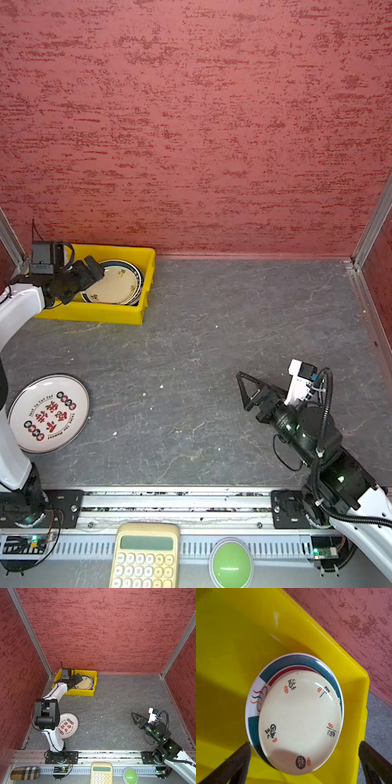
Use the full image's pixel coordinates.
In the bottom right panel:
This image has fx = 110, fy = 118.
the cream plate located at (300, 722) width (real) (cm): 13.6
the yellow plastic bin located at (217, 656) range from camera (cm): 19.0
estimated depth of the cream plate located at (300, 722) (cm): 18.3
